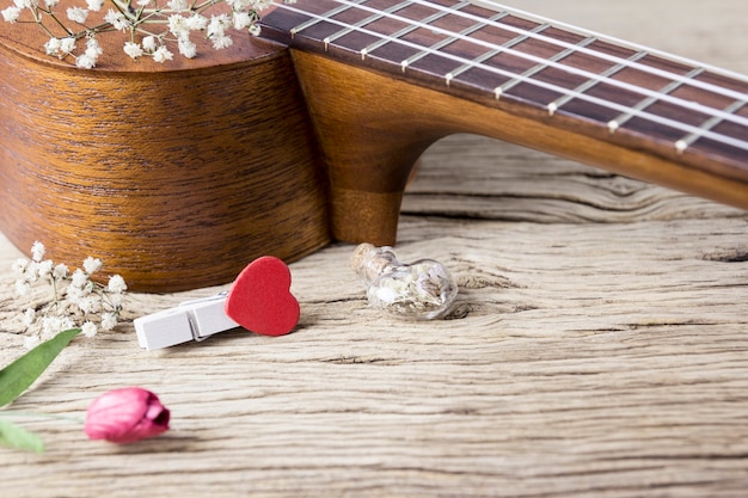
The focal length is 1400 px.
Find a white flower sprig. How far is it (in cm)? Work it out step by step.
Pixel: (67, 296)
Opposite edges: (16, 284), (121, 309)
Size in pixels = √((121 − 16)² + (309 − 284)²) = 108 px
Real size ≈ 2.7 cm
Depth = focal length × real size / size in pixels = 1400 × 2.7 / 108 = 35.0 cm
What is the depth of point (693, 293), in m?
0.354
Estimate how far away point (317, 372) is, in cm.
33.5
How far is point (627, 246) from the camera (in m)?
0.376
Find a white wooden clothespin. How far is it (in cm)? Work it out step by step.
Pixel: (228, 309)
Opposite edges: (138, 337), (289, 290)
Size in pixels = √((289 − 138)² + (337 − 290)²) = 158 px
Real size ≈ 3.9 cm
Depth = focal length × real size / size in pixels = 1400 × 3.9 / 158 = 34.6 cm
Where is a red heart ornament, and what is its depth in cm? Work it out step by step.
Pixel: (263, 297)
Opposite edges: (258, 258), (269, 334)
Size in pixels = √((269 − 258)² + (334 − 258)²) = 77 px
Real size ≈ 1.9 cm
Depth = focal length × real size / size in pixels = 1400 × 1.9 / 77 = 34.5 cm
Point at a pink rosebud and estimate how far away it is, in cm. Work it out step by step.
Pixel: (126, 416)
Opposite edges: (86, 420), (167, 412)
Size in pixels = √((167 − 86)² + (420 − 412)²) = 81 px
Real size ≈ 1.8 cm
Depth = focal length × real size / size in pixels = 1400 × 1.8 / 81 = 31.1 cm
